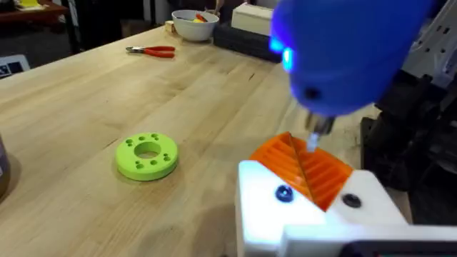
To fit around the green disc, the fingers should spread 8 centimeters.
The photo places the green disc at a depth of 36 centimeters.
